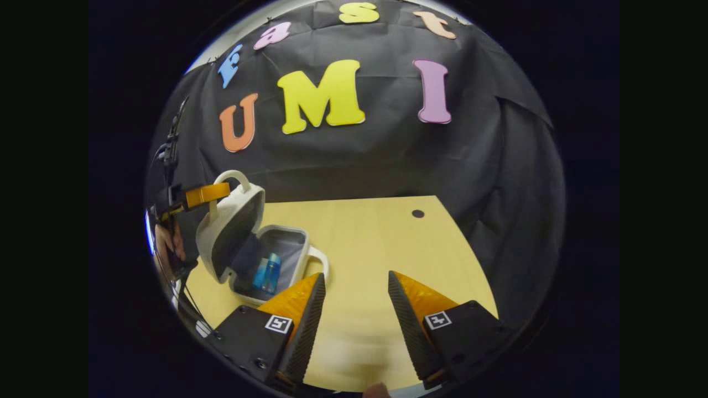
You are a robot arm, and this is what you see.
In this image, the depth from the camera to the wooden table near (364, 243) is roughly 23.0 inches.
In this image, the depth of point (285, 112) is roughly 25.3 inches.
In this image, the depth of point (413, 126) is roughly 24.7 inches.
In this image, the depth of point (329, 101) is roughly 23.3 inches.
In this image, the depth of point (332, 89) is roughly 21.9 inches.
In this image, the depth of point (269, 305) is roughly 3.7 inches.
